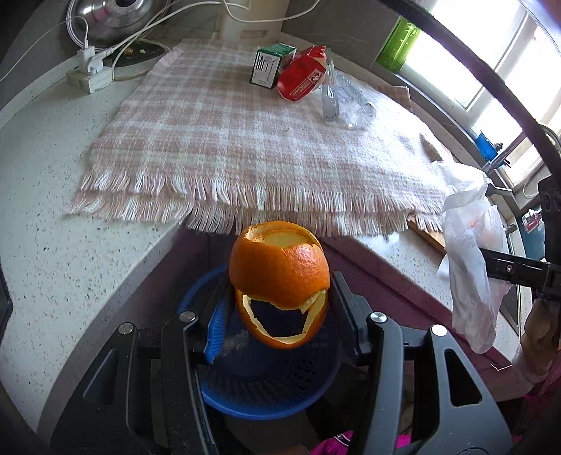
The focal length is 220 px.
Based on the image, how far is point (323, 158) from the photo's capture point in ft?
0.794

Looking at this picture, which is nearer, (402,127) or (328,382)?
(328,382)

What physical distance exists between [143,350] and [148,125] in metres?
0.233

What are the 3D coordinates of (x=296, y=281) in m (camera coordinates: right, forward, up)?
(0.006, 0.093, -0.026)

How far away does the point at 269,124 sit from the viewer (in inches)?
9.89

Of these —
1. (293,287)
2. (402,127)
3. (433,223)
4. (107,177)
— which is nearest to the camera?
(293,287)

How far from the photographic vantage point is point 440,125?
0.504 metres

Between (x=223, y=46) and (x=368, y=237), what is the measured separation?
1.715 ft

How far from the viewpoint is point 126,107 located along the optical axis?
198mm

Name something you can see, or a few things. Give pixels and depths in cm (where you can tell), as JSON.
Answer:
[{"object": "power strip", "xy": [89, 72]}, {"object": "hollow orange peel", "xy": [279, 270], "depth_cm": 9.3}, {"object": "green bottle", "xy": [401, 46]}, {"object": "blue perforated bin", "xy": [267, 396], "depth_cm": 29.6}, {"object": "red carton", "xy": [303, 79], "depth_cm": 27.3}, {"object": "clear plastic bottle", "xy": [345, 102]}]

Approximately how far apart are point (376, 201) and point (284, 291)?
0.184 m

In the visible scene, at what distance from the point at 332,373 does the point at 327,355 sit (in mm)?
37

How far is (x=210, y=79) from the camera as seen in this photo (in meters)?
0.281

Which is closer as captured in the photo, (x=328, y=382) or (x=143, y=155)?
(x=143, y=155)

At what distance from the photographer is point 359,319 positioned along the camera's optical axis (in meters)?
0.074

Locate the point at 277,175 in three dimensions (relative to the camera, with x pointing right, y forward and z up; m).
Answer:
(-0.004, 0.215, 0.047)

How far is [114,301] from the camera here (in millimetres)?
123

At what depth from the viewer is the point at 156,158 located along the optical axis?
0.178 m
